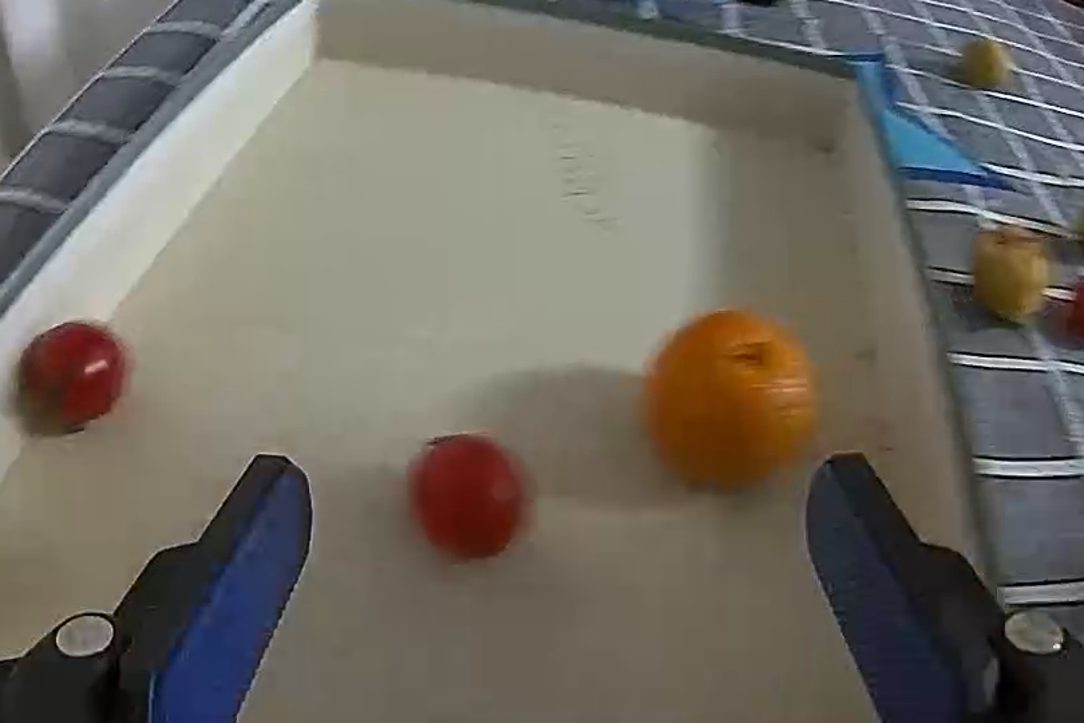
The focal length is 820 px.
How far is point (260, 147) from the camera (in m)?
0.257
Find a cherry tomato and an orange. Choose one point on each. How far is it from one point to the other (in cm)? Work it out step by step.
Cherry tomato: pixel (461, 486), depth ~ 14.8 cm
Orange: pixel (728, 390), depth ~ 16.2 cm
Difference in the image plane ~ 5.5 cm
Depth difference = 16.2 - 14.8 = 1.4 cm
Distance = sqrt(difference in the image plane**2 + depth difference**2) = sqrt(5.5**2 + 1.4**2) = 5.7 cm
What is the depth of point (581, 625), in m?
0.149
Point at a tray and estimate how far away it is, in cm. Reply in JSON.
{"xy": [424, 214], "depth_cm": 23.9}
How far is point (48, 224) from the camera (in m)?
0.212
